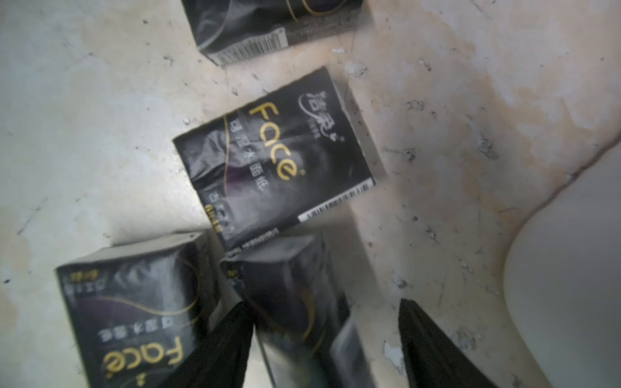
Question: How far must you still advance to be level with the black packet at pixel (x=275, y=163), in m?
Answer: 0.010 meters.

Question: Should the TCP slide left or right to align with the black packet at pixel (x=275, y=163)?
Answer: Left.

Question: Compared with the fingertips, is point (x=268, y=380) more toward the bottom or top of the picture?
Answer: Bottom.

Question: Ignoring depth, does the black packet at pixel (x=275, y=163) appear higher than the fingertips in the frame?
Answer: Yes.

